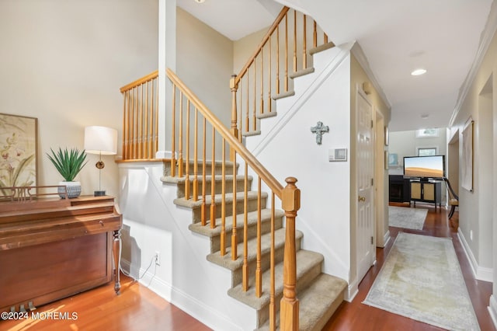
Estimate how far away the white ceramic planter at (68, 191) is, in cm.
226.8
